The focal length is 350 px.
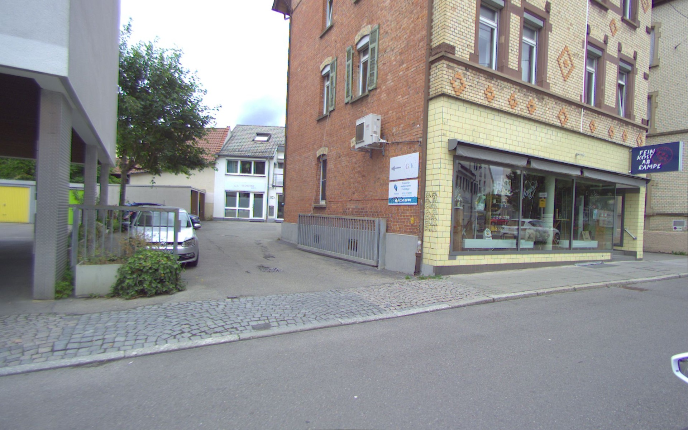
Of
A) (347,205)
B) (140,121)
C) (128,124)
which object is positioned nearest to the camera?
(347,205)

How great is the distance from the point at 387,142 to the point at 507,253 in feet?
14.3

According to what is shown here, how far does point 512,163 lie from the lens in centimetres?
948

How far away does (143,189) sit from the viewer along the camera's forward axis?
23.2 m

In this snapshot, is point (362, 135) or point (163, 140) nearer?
point (362, 135)

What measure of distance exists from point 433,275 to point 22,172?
31.2 meters

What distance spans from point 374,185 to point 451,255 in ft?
10.1

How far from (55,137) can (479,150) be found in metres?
8.31

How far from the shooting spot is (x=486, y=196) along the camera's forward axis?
9.57 metres

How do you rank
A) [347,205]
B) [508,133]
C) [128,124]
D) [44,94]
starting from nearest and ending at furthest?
[44,94]
[508,133]
[347,205]
[128,124]

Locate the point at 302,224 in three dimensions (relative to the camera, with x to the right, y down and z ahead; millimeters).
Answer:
(-1769, 255, 14053)

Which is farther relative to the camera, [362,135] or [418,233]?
[362,135]

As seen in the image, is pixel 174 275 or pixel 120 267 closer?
pixel 120 267

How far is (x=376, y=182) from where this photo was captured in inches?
403

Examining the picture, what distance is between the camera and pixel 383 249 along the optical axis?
9.64 meters

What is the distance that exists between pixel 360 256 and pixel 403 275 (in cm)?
264

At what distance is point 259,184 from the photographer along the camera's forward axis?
29882mm

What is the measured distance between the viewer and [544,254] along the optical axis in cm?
1025

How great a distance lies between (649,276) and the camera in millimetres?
9161

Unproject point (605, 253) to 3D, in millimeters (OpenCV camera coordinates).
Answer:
(8808, 1164, 11993)

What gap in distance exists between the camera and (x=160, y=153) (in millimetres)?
17624

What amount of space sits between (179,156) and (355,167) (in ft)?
38.0

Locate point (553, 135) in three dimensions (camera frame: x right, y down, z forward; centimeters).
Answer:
(603, -228, 1028)
